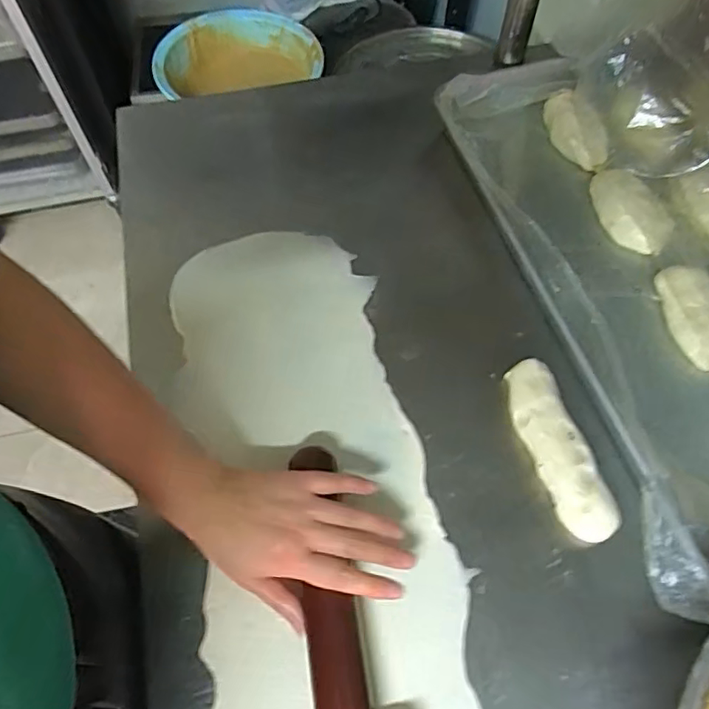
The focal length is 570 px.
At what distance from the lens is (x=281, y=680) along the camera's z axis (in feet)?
1.356

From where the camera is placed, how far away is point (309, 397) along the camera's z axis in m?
0.535

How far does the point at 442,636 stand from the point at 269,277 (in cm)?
36.9

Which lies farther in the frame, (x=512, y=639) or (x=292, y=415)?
(x=292, y=415)

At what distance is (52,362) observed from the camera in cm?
36.0

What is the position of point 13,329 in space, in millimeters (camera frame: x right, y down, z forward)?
(-206, -15, 346)

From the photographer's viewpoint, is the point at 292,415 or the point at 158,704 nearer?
the point at 158,704

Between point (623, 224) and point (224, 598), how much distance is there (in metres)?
0.529

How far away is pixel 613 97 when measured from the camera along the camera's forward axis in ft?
2.117

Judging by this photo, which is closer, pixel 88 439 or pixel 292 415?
pixel 88 439

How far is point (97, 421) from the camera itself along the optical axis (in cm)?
38.1

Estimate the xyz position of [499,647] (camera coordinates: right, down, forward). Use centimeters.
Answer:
(11.1, 22.3, 43.6)

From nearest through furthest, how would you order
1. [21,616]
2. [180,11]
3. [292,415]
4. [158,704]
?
[21,616] → [158,704] → [292,415] → [180,11]

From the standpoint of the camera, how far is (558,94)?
677mm

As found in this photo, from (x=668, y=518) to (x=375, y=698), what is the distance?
0.251 metres

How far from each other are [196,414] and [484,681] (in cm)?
31.9

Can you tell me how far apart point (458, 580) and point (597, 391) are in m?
0.195

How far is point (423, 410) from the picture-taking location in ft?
1.724

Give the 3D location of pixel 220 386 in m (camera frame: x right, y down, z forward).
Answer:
(-0.126, 0.030, 0.537)

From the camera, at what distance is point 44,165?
154.0 centimetres

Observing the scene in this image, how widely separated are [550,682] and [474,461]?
0.570 ft

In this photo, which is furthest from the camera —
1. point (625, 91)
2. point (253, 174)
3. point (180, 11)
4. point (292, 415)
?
point (180, 11)

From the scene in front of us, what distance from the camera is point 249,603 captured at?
1.452ft
